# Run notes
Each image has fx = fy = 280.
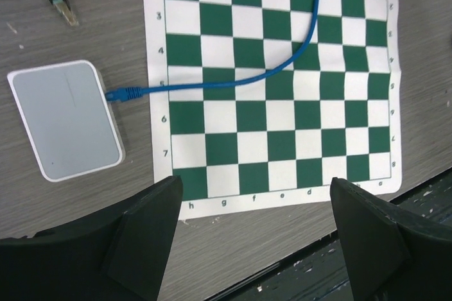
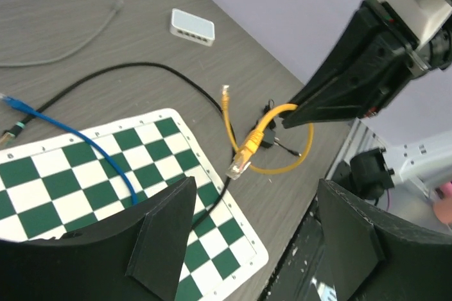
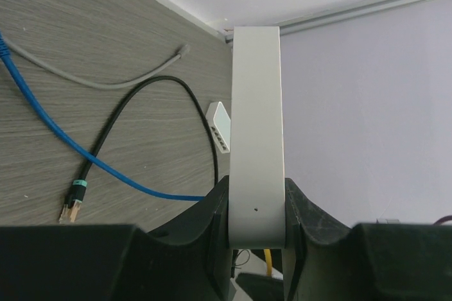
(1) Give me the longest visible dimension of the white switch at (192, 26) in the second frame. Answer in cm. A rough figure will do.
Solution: 11 cm
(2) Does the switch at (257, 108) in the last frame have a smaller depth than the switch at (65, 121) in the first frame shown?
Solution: yes
